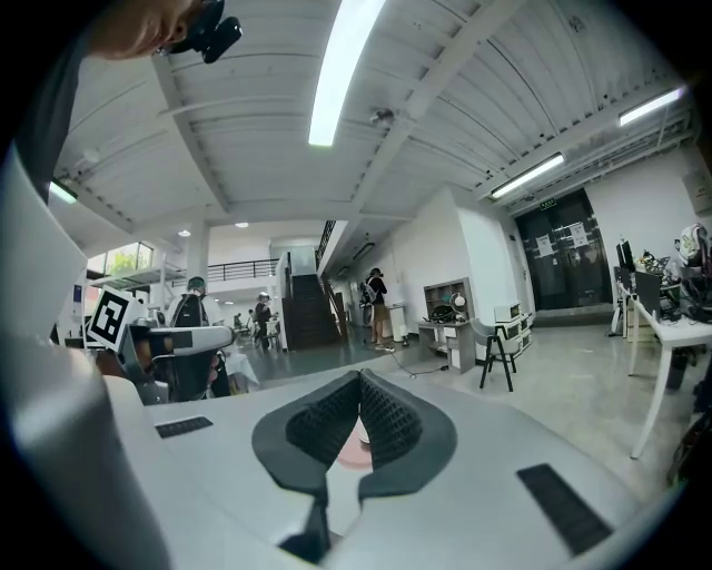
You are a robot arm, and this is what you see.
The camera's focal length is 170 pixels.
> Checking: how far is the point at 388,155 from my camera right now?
Approx. 166 cm
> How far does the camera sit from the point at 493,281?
Approx. 243 cm
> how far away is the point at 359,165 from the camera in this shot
Approx. 202 cm
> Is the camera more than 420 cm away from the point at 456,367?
No
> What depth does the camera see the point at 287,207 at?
Approx. 251 cm
